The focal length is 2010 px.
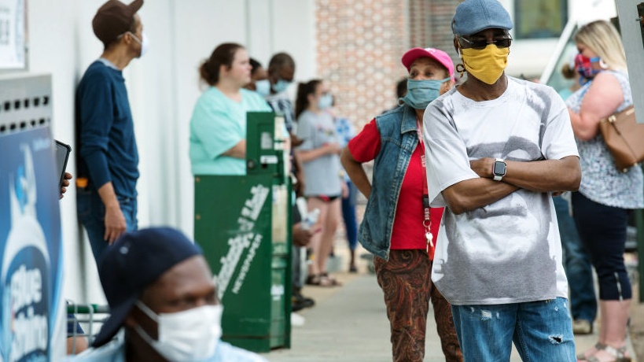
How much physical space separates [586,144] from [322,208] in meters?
8.09

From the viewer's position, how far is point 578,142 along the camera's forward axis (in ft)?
38.5

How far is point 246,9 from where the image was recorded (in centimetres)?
2157

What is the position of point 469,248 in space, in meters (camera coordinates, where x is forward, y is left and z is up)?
(6.83, -0.50, -0.23)

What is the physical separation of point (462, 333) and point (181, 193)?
30.0 feet

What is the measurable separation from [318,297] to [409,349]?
31.5 ft

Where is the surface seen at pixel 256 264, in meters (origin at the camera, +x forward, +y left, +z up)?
(12.63, 0.41, -0.53)

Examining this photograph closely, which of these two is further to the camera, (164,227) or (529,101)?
(529,101)

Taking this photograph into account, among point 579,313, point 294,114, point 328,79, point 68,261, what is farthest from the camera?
point 328,79

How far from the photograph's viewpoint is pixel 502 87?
698 centimetres

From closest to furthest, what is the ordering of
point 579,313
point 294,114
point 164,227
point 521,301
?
1. point 164,227
2. point 521,301
3. point 579,313
4. point 294,114

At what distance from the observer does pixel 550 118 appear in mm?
6941

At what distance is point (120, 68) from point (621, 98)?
2830mm

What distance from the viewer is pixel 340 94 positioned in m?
30.6

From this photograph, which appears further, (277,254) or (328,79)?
(328,79)

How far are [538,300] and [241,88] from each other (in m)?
8.17

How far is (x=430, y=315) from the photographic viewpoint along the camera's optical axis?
1607 cm

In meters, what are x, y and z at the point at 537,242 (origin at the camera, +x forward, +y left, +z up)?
(6.79, -0.73, -0.21)

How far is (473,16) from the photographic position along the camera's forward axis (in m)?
6.89

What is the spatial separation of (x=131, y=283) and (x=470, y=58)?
9.44 ft

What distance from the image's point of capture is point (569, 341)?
6.93m

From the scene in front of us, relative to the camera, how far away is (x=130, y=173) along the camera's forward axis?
11048mm
